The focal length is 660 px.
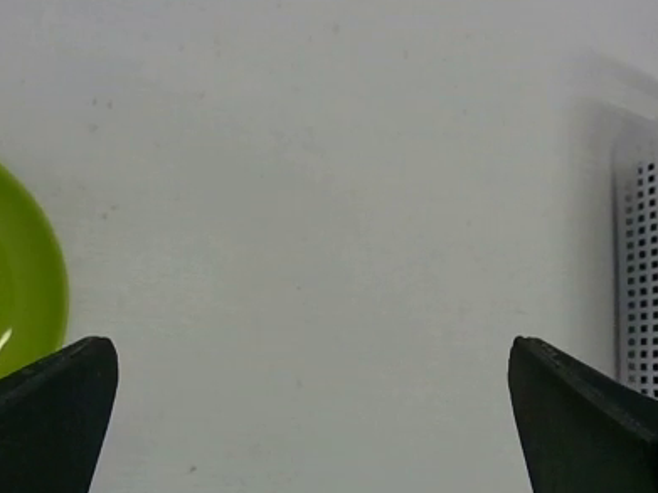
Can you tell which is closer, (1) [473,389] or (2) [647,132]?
(1) [473,389]

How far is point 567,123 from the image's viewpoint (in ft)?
1.851

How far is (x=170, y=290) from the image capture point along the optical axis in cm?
34.4

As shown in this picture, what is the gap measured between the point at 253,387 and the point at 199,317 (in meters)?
0.050

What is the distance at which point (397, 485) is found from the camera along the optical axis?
0.410 metres

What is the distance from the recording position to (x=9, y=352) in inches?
11.37

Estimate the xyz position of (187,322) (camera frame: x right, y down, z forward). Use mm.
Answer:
(-74, 40, 346)

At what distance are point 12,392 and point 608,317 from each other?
54.5 centimetres

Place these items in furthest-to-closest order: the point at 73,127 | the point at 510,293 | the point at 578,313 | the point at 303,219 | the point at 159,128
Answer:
1. the point at 578,313
2. the point at 510,293
3. the point at 303,219
4. the point at 159,128
5. the point at 73,127

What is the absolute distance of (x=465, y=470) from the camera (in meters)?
0.444

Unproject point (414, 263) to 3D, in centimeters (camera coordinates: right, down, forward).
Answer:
(5.8, 1.2, 44.3)

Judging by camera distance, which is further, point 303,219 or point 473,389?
point 473,389

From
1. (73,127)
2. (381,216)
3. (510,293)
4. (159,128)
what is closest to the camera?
(73,127)

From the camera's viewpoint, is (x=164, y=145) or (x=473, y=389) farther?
(x=473, y=389)

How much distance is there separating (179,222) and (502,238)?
25.6cm

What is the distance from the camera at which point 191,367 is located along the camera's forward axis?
0.343 m

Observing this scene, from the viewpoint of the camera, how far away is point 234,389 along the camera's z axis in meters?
0.356

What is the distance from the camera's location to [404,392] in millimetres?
423

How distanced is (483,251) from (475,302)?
0.039m

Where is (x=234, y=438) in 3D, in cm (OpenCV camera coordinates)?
(-5.1, 10.4, 35.2)

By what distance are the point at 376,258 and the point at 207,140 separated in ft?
0.429

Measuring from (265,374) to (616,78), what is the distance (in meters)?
0.459

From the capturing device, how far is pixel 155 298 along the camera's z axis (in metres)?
0.338
